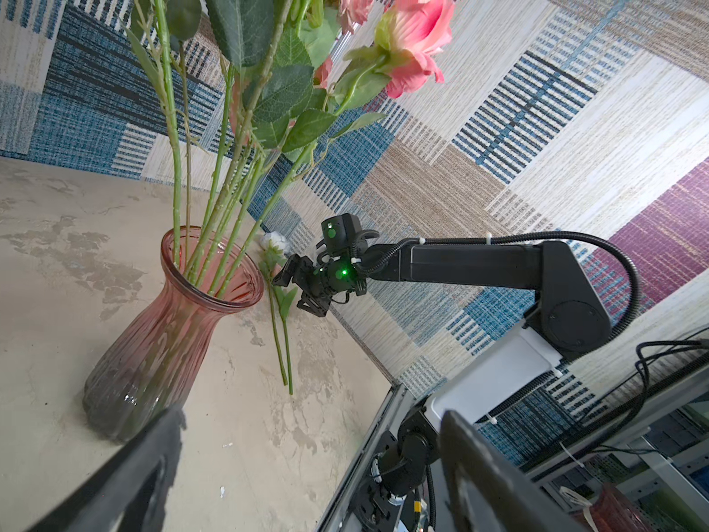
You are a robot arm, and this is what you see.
(1) Say whether the point at (118, 352) sits closer to the lens than the point at (433, 287) does.
(a) No
(b) Yes
Solution: b
(2) Depth of the point at (533, 110) minus depth of the point at (16, 455)?
(a) 463 millimeters
(b) 298 millimeters
Solution: a
(3) What depth would a depth sensor at the camera report for the point at (407, 491)?
(a) 1052 millimeters
(b) 2210 millimeters
(c) 501 millimeters
Solution: c
(4) The point at (323, 308) or the point at (169, 388), farther from camera?
(a) the point at (169, 388)
(b) the point at (323, 308)
Solution: b
(5) Could you work out the distance between the point at (433, 287) and the point at (169, 388)?
(a) 642 millimeters
(b) 1189 millimeters
(c) 347 millimeters
(d) 187 millimeters
Solution: a
